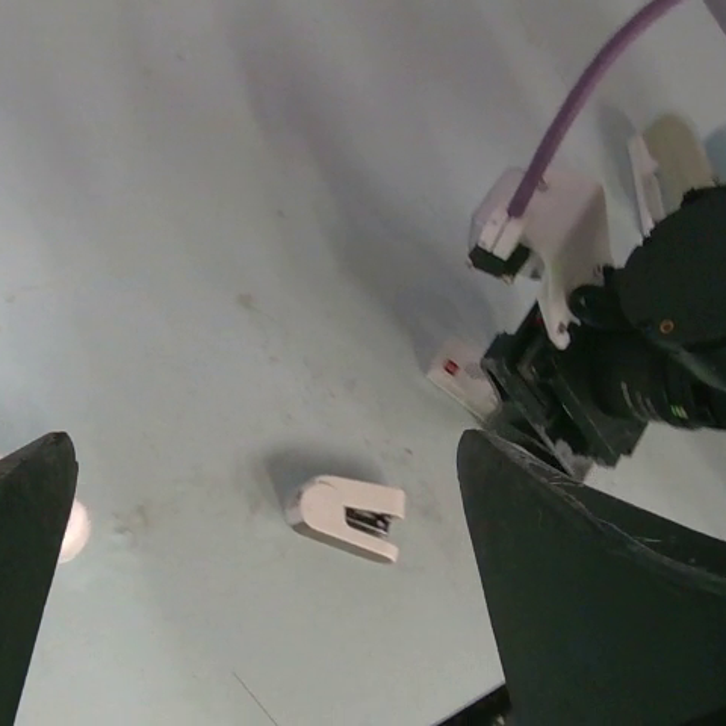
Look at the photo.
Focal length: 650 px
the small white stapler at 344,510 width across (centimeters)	4
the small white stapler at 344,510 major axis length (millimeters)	58
